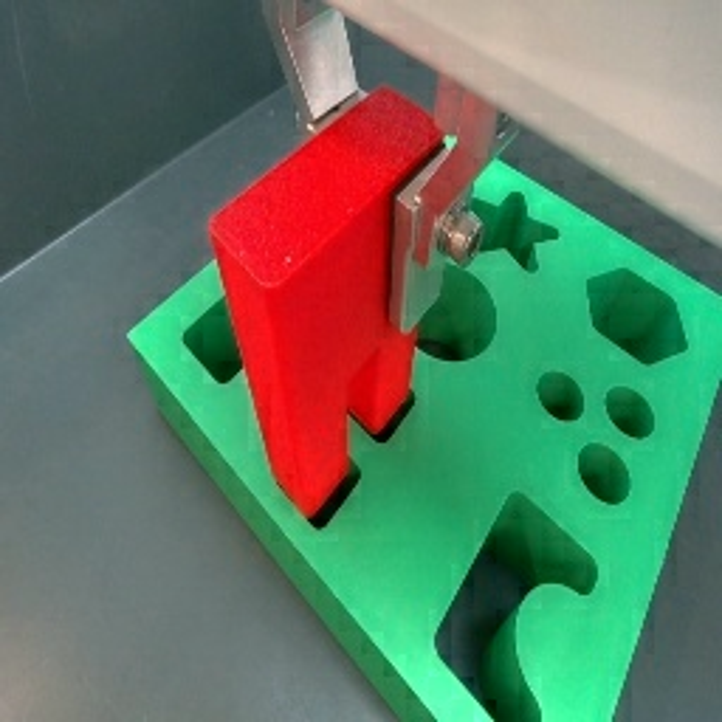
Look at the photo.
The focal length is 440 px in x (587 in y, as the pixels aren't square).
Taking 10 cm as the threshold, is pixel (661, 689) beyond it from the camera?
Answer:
yep
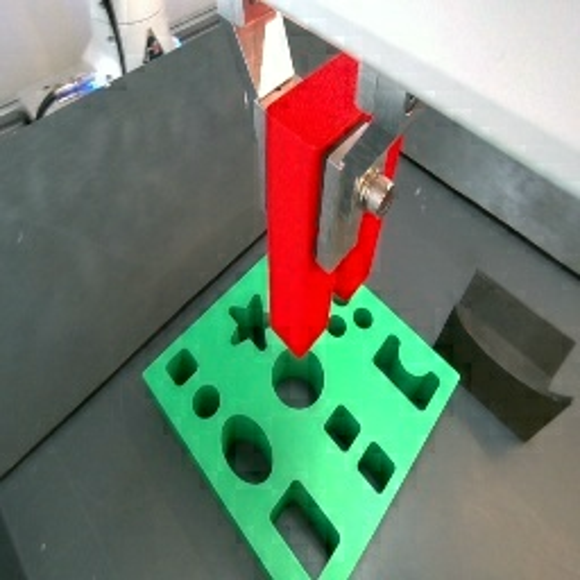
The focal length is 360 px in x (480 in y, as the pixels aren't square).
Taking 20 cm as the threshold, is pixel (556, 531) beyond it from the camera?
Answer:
yep
